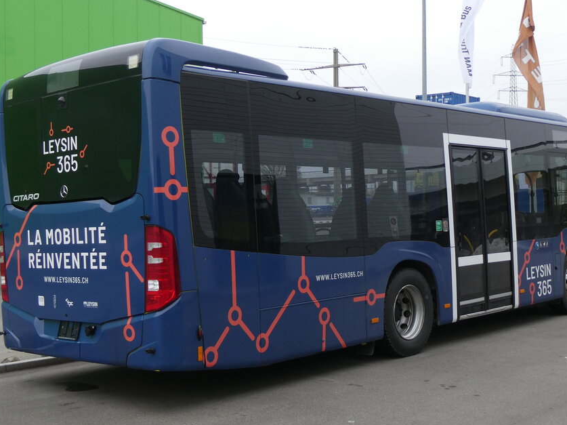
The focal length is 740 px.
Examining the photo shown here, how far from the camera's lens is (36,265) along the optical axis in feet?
23.2

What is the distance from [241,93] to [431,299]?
12.3 ft

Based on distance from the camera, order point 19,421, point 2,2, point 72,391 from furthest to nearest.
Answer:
point 2,2 → point 72,391 → point 19,421

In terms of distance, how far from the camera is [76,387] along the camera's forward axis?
726 centimetres

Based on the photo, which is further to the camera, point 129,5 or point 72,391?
point 129,5

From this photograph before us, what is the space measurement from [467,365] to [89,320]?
13.5 ft

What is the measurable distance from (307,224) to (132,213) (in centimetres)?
185

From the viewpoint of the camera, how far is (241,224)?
660cm

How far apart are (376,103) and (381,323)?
2.46 meters

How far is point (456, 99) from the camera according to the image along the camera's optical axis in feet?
59.9

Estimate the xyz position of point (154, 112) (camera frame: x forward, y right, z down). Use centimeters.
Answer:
(608, -106, -83)

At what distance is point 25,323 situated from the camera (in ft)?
23.6

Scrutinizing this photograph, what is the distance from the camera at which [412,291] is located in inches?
342

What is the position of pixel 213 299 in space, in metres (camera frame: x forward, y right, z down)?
(6.34, -0.60, 0.75)

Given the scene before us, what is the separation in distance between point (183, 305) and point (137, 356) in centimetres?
59

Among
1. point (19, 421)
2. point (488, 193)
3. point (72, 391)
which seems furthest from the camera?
point (488, 193)

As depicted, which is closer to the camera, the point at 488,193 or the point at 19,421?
the point at 19,421

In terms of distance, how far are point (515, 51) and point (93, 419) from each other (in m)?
21.6

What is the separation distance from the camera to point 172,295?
239 inches

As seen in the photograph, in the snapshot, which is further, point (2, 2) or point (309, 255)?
point (2, 2)

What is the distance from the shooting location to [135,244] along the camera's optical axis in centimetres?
617

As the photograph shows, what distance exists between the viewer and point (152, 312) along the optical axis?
240 inches

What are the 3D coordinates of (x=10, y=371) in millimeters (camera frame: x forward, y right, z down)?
(8069, -2979, 1730)
